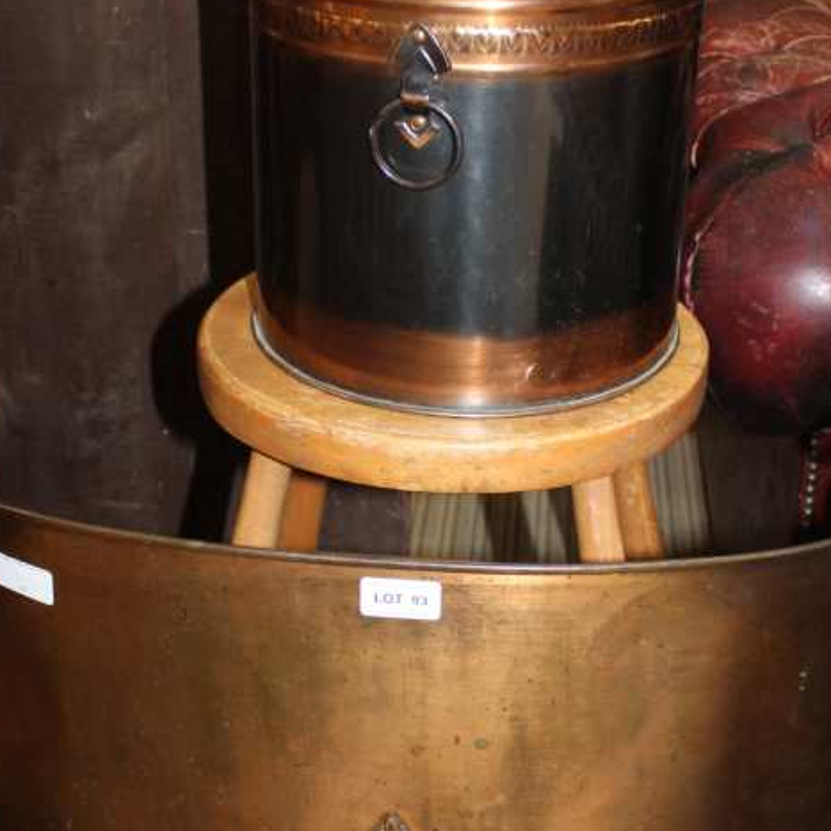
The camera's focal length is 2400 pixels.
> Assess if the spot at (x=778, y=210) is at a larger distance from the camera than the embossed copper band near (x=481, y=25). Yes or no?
Yes
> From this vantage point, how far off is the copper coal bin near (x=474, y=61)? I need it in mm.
1434 millimeters or so.
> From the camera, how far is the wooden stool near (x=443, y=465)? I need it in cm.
About 150.5 centimeters.
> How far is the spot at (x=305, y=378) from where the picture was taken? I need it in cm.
Roughly 159.1 centimeters from the viewpoint.
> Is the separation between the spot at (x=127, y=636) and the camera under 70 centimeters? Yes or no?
No
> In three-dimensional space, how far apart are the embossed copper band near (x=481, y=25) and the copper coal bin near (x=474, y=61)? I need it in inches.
They're about 0.9 inches apart.
